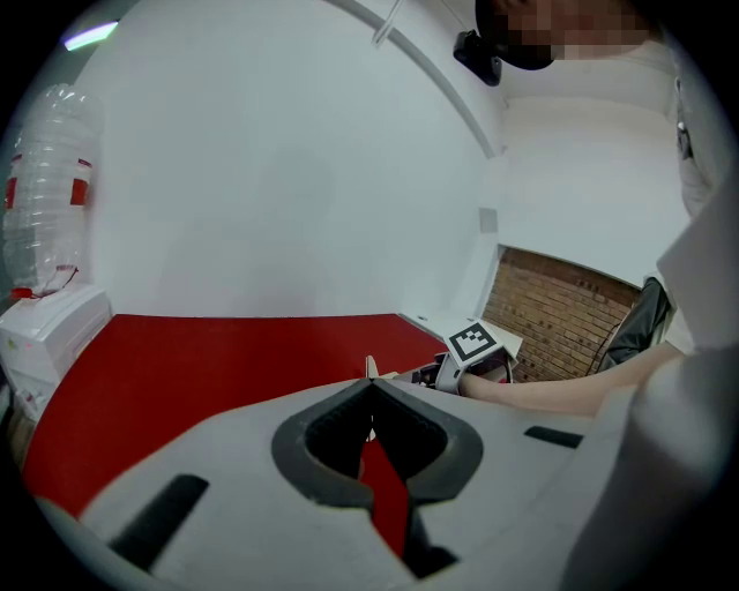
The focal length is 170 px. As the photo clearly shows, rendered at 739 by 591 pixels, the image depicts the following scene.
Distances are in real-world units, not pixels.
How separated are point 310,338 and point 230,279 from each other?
30.8cm

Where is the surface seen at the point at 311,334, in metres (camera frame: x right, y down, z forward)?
(-0.193, 0.127, 0.549)

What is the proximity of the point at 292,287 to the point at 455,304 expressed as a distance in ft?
4.543

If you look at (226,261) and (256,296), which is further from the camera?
(256,296)

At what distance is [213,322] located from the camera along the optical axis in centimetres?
42.0

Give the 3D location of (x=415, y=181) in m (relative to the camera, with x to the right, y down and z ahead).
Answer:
(0.220, -0.557, 0.750)

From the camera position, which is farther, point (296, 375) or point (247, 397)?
point (296, 375)

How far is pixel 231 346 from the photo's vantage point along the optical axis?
367 millimetres

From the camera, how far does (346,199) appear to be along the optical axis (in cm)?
59.0

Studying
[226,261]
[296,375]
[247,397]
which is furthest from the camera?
[226,261]

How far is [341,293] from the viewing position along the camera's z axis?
71.6cm

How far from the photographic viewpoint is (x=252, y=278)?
0.487 metres

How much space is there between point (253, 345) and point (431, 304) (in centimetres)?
110.1

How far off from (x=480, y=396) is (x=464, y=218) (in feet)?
4.334

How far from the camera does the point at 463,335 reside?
232 mm

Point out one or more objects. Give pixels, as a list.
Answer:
- clip (370, 368)

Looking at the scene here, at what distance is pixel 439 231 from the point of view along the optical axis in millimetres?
993

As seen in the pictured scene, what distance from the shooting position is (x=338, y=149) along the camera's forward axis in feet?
1.636
